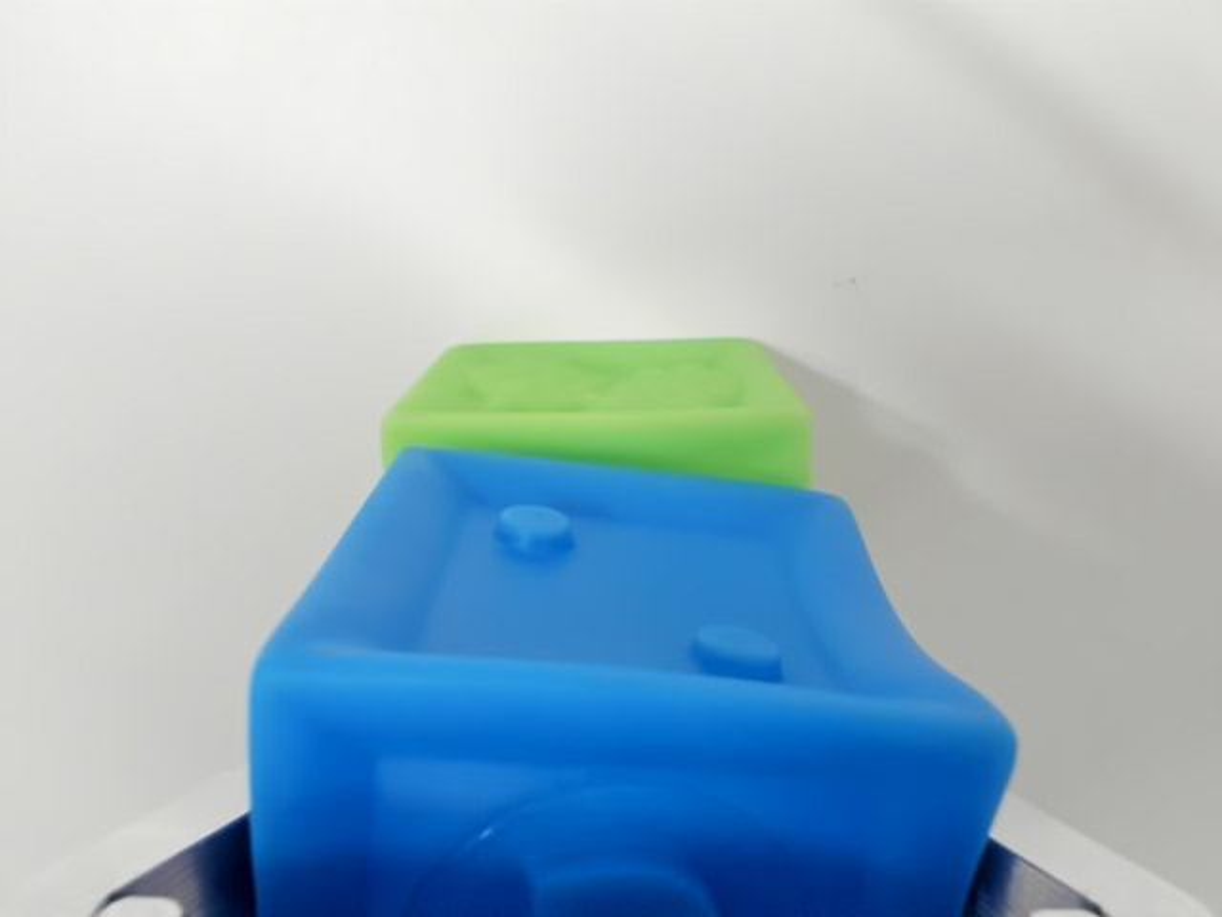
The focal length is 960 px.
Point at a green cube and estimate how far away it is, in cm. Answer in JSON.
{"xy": [663, 405], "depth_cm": 12.5}
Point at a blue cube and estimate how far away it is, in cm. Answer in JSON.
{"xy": [562, 688], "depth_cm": 6.9}
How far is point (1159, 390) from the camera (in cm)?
17.0
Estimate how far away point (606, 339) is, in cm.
16.7
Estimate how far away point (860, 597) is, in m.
0.090
